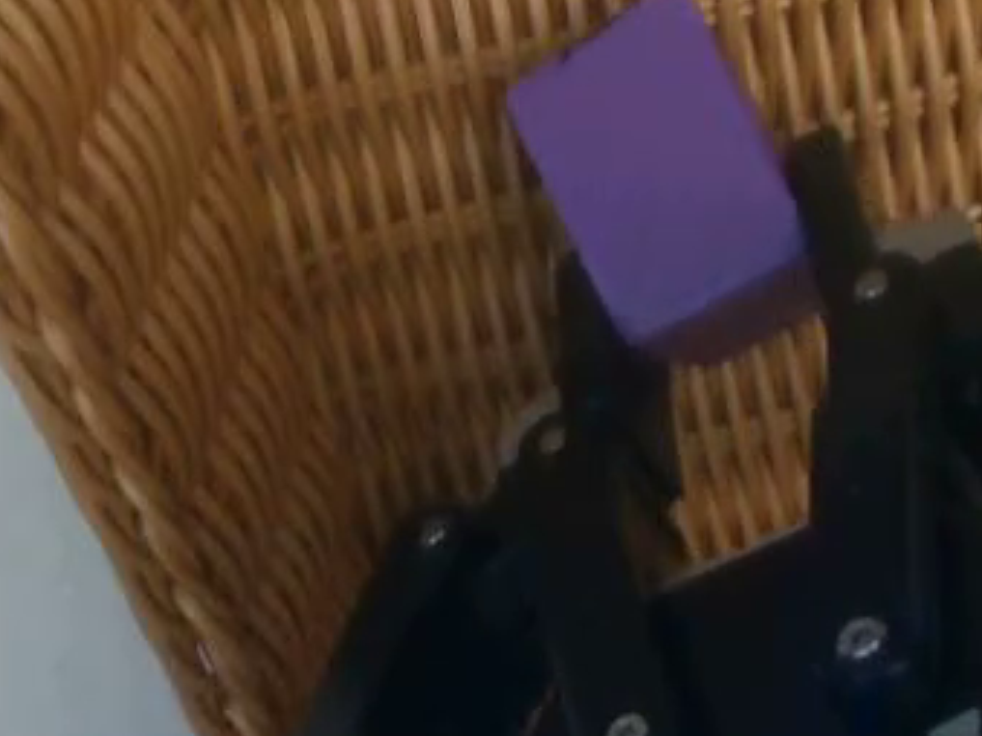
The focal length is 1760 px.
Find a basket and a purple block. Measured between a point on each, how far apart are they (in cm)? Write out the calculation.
Basket: pixel (186, 59), depth ≈ 25.9 cm
Purple block: pixel (656, 155), depth ≈ 23.7 cm
Offset across the image ≈ 6.9 cm
Depth offset = 25.9 - 23.7 = 2.2 cm
Straight-line distance = √(offset across the image² + depth offset²) = √(6.9² + 2.2²) = 7.2 cm
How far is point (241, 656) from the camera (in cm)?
26.7
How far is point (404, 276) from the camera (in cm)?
28.6
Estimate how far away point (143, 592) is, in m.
0.26
